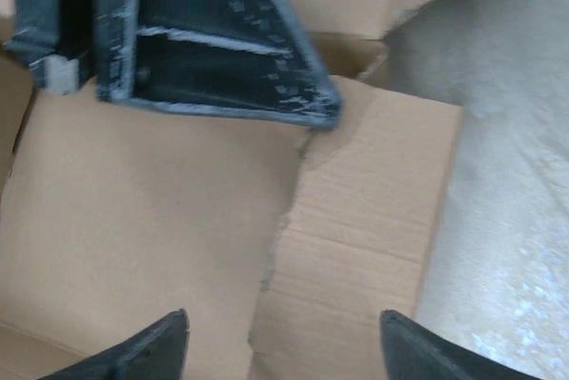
### How far forward until the jaws are level with the box near x=87, y=212, in cm?
12.0 centimeters

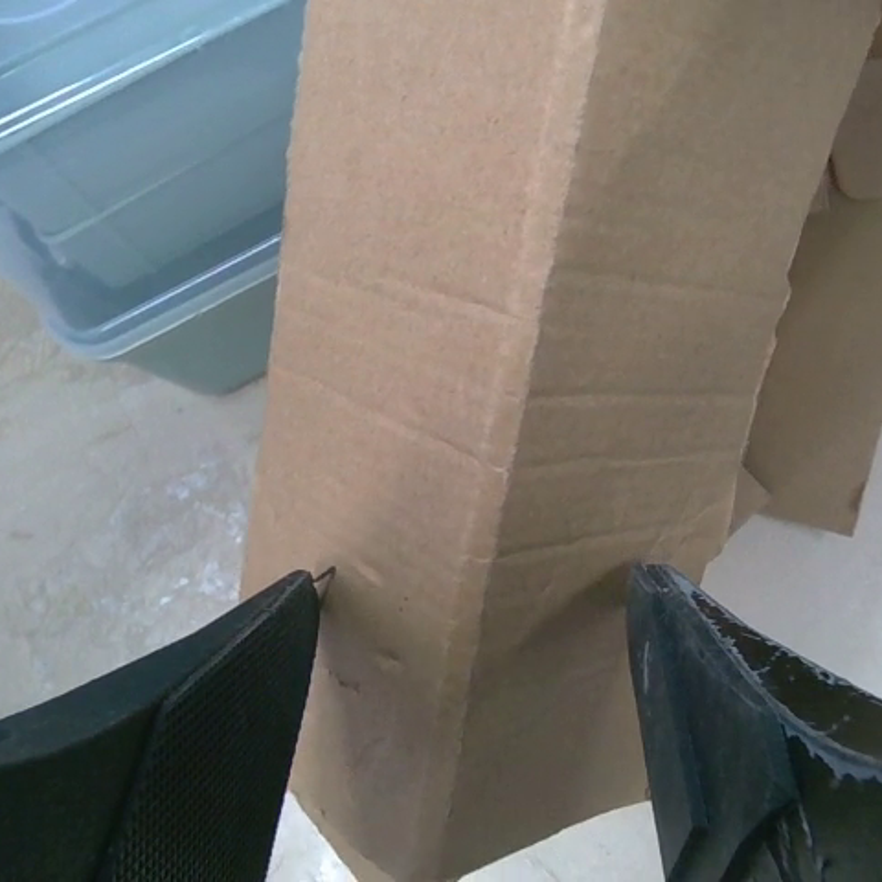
### How far forward until the jaws are level with the cardboard near x=559, y=155, in cm?
1.9 centimeters

